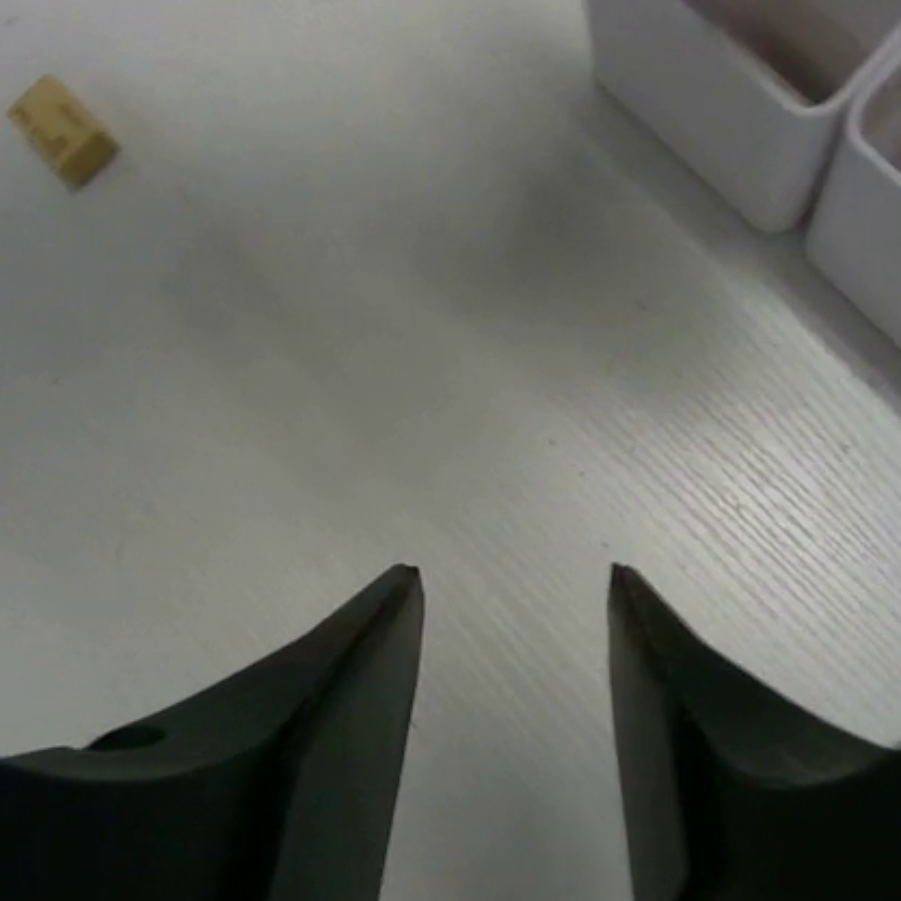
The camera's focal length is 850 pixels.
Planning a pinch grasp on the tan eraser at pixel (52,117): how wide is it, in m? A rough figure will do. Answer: A grasp on the tan eraser at pixel (52,117) requires a jaw opening of about 0.02 meters.
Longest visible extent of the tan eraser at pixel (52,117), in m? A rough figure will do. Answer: Based on the photo, the length of the tan eraser at pixel (52,117) is estimated at 0.04 meters.
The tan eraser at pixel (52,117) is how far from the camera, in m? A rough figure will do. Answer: From where the picture was taken, the tan eraser at pixel (52,117) is about 0.30 meters away.
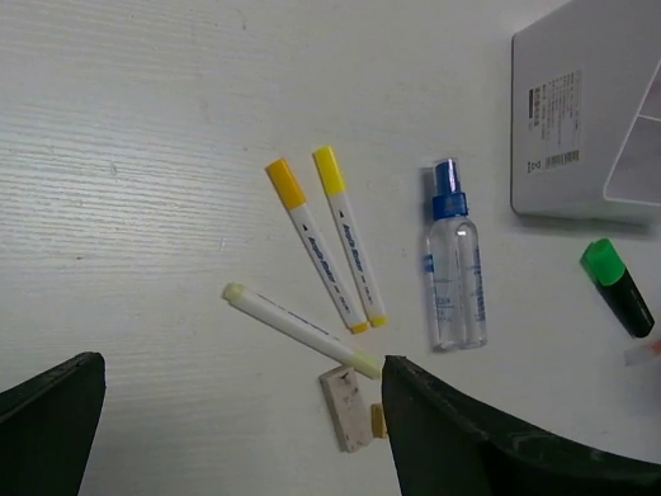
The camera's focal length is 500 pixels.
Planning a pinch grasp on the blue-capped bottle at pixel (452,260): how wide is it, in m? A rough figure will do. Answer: A grasp on the blue-capped bottle at pixel (452,260) requires a jaw opening of about 0.03 meters.
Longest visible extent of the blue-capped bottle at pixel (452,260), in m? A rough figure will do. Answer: Based on the photo, the length of the blue-capped bottle at pixel (452,260) is estimated at 0.13 meters.
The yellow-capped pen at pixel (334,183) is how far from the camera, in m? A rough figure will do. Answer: From where the picture was taken, the yellow-capped pen at pixel (334,183) is about 0.32 meters away.
